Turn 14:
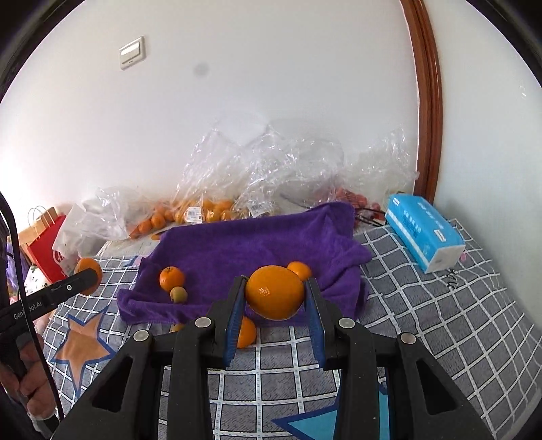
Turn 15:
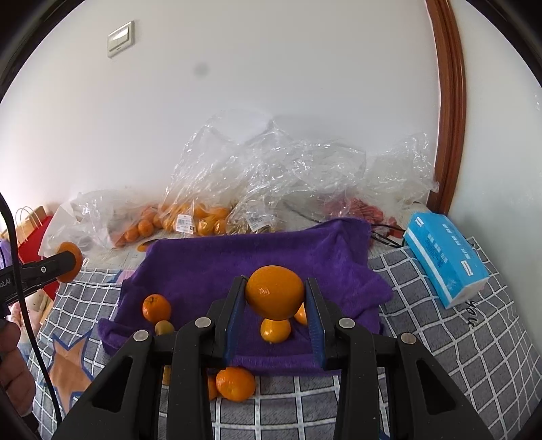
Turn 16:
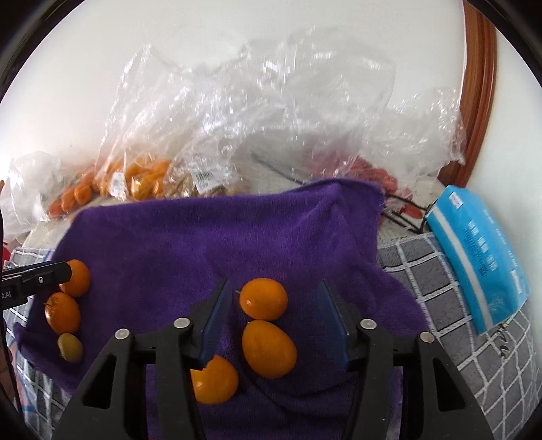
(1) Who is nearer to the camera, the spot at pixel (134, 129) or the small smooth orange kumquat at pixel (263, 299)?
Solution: small smooth orange kumquat at pixel (263, 299)
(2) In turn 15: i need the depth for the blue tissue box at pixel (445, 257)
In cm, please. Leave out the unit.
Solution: 21.2
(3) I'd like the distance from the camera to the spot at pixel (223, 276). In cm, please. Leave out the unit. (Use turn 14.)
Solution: 32.4
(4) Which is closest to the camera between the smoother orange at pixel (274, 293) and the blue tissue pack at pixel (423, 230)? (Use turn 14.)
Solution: smoother orange
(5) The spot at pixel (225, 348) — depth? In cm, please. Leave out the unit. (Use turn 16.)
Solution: 12.2
